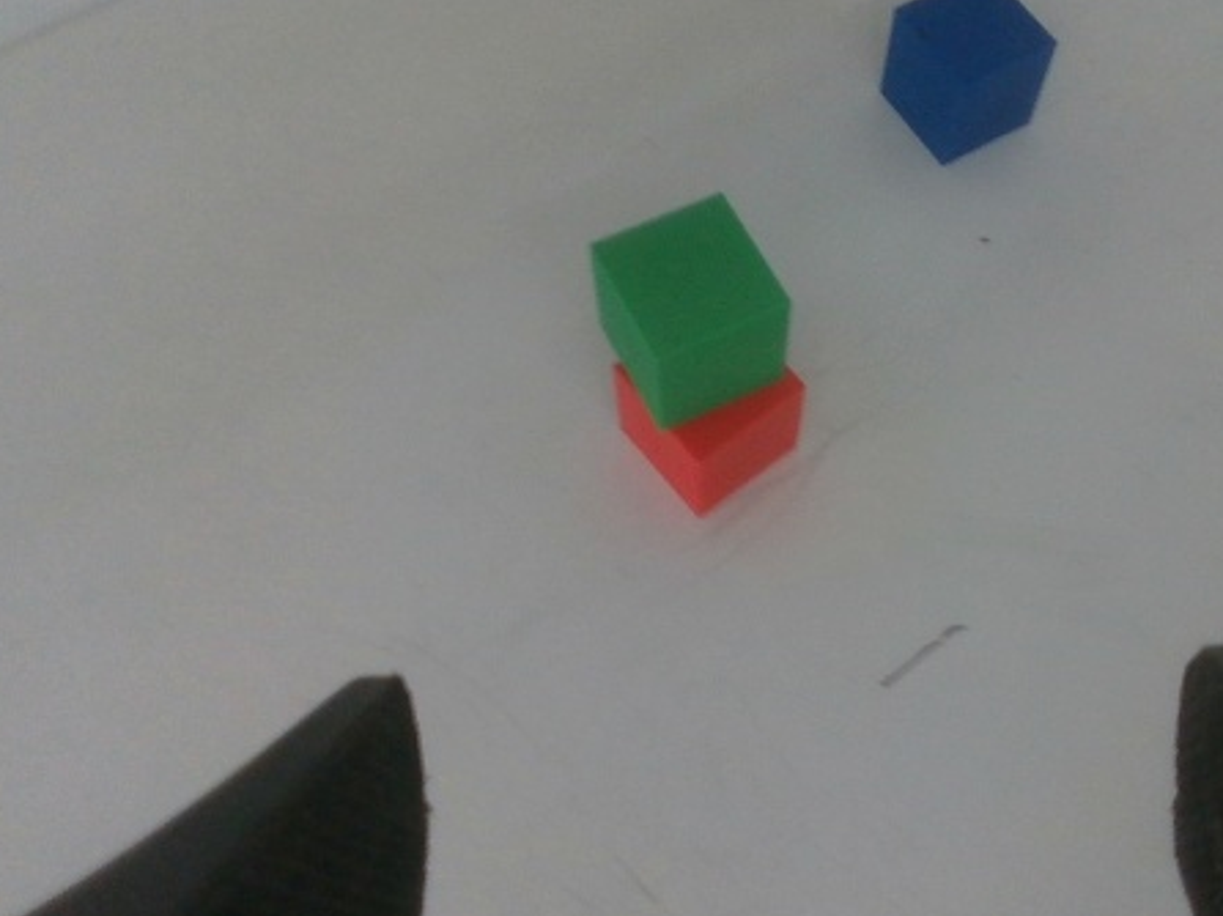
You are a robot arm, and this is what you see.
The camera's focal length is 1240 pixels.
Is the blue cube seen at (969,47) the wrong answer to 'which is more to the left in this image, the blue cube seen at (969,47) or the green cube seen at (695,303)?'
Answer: Yes.
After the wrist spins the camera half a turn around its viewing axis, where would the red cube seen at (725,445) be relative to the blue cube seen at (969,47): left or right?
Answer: Right.
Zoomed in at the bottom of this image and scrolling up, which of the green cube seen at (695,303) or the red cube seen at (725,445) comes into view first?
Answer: The red cube.
